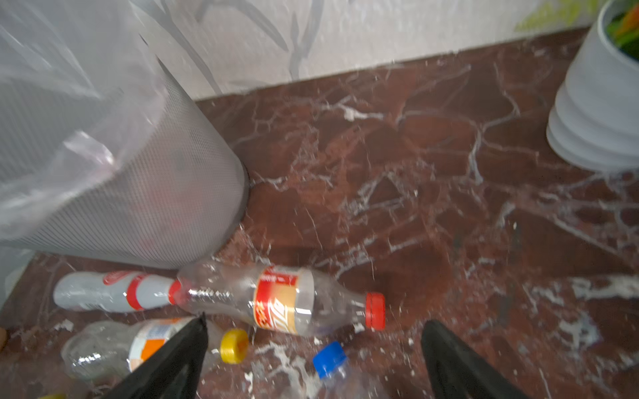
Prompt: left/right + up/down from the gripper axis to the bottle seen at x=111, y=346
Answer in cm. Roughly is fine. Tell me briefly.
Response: Shift 24 centimeters left and 18 centimeters down.

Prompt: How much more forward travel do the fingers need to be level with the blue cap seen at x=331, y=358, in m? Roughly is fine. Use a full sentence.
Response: The along-axis distance from the fingertips to the blue cap seen at x=331, y=358 works out to 0.06 meters.

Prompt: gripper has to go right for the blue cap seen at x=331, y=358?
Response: yes

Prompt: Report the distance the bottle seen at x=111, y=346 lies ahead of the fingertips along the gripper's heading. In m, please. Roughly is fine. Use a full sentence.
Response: Counting only the direction the gripper points, the bottle seen at x=111, y=346 is ahead of the jaw tips by 0.11 meters.

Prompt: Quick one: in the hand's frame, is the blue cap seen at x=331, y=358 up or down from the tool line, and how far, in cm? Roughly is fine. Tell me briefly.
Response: It's 12 centimeters down in the gripper's frame.

